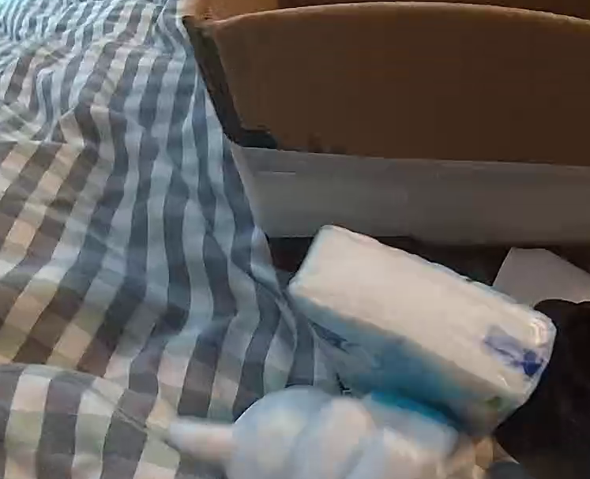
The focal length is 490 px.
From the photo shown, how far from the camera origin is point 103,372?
0.133 m

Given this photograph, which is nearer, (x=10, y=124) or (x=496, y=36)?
(x=496, y=36)

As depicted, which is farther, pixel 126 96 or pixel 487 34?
pixel 126 96

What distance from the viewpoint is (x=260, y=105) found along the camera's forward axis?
0.118 metres

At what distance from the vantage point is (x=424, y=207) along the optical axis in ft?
0.479

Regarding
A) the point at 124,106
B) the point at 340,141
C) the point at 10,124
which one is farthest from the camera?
the point at 124,106

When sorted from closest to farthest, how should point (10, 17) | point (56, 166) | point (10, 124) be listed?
point (56, 166) → point (10, 124) → point (10, 17)

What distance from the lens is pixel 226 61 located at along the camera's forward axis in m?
0.107

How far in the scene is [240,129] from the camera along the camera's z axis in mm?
126

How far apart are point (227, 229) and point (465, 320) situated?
123mm

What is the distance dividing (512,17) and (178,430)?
0.125m

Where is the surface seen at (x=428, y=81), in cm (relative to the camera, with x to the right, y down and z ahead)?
(3.1, -3.9, 11.0)

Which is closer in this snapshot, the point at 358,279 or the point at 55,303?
the point at 358,279

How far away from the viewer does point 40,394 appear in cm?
10.1

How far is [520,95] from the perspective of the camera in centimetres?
11.0

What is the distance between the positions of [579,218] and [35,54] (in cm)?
34.0

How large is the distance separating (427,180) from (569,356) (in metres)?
0.062

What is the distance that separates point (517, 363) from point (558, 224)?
0.299 ft

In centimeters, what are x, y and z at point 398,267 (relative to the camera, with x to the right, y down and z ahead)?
(2.0, 0.5, 9.4)

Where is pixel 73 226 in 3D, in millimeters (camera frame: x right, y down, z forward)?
(-87, -9, 180)

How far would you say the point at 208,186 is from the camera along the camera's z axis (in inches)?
8.22

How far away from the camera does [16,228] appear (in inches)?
6.13

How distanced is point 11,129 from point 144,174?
81 millimetres
